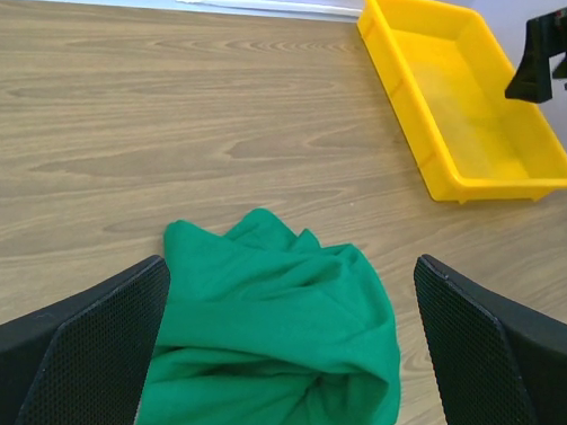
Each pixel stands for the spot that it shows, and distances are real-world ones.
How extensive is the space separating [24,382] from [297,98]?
538 millimetres

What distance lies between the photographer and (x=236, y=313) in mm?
292

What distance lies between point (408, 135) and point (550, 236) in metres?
0.258

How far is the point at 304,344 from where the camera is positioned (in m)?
0.270

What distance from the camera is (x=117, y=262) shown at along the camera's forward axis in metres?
0.397

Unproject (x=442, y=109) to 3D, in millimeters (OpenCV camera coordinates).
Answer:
(250, -161, 679)

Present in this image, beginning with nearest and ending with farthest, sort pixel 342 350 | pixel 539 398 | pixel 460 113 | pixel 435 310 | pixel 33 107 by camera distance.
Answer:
pixel 539 398
pixel 435 310
pixel 342 350
pixel 33 107
pixel 460 113

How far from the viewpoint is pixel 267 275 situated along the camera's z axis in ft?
1.238

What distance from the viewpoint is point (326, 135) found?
22.26 inches

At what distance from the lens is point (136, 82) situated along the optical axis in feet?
1.659

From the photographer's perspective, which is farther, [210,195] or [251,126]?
[251,126]

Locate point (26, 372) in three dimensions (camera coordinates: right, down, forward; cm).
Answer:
(-4.5, 2.8, 7.9)

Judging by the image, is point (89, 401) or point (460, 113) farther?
point (460, 113)

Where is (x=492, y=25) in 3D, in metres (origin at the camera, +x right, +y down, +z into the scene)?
(0.400, -0.359, 0.819)

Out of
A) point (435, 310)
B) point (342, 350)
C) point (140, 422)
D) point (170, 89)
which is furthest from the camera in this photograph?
point (170, 89)

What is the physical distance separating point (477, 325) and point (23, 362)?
89 millimetres

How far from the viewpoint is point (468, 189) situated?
526 millimetres

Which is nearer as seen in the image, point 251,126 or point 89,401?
point 89,401

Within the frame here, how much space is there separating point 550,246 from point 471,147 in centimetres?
18.3

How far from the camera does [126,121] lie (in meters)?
0.475

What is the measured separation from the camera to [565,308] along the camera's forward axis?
55.5 cm

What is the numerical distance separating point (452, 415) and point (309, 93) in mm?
530

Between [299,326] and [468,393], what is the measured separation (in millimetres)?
185
